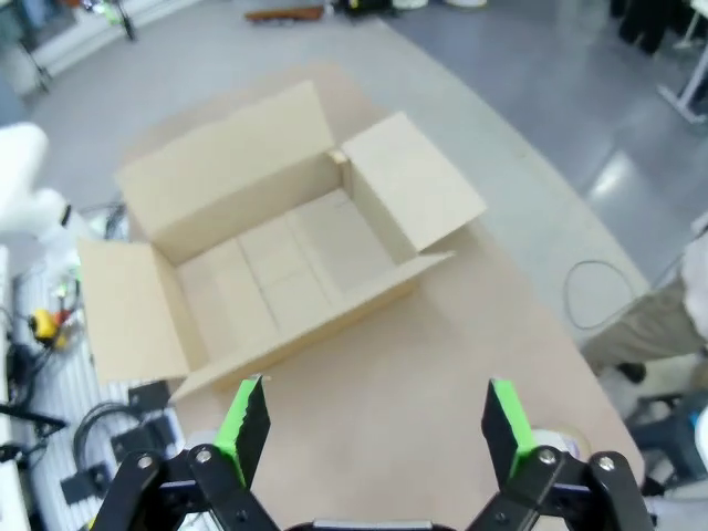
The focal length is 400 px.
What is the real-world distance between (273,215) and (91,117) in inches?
104.47

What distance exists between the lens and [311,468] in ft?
1.698

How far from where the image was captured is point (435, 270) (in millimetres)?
643

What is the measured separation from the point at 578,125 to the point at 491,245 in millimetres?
1940

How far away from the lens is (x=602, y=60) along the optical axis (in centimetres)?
236.6

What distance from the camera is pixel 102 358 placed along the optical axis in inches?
16.34

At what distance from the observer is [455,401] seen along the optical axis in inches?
21.55

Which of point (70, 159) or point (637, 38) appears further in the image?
point (637, 38)

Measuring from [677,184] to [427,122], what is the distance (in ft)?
5.197

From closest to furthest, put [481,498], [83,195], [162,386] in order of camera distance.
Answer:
[481,498], [162,386], [83,195]

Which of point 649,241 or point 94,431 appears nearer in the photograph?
point 94,431

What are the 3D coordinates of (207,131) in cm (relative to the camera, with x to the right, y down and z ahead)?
(-22.0, -21.4, 54.8)

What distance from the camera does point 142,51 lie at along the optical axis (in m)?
2.732

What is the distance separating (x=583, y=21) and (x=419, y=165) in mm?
3542

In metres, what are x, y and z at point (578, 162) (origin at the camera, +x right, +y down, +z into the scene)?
(1.214, -0.607, 1.892)

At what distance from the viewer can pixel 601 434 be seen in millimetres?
496

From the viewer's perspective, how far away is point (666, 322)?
2.633 feet

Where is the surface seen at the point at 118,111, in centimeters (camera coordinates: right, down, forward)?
(-166.7, -115.0, 233.5)

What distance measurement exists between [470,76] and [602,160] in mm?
954

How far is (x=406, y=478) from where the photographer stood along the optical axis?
0.502m

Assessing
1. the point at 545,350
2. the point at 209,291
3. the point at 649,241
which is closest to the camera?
the point at 545,350

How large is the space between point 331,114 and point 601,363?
1.187 metres

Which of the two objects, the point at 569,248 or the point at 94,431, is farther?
the point at 569,248
